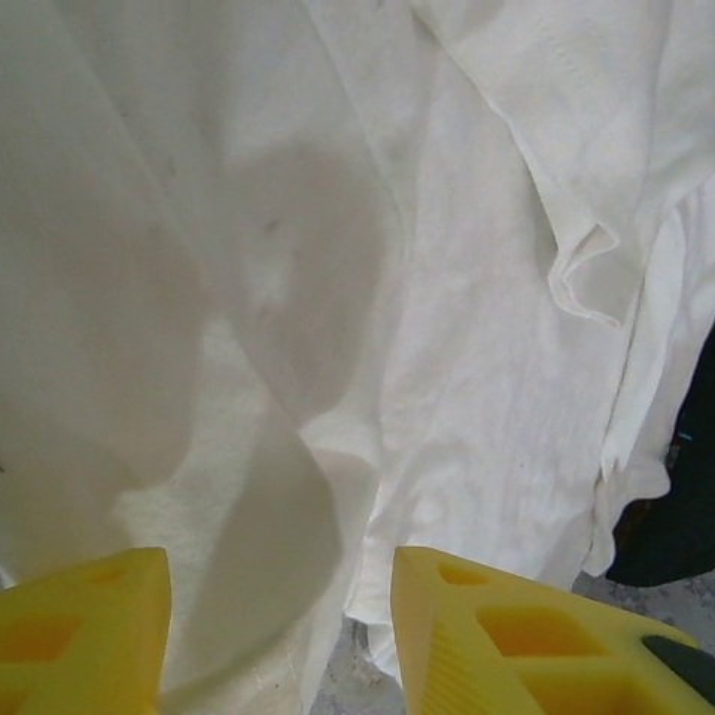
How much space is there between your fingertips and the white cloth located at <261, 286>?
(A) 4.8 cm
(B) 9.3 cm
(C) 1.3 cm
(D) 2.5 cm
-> A
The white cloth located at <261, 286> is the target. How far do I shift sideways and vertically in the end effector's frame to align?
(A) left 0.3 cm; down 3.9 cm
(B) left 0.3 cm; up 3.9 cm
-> B
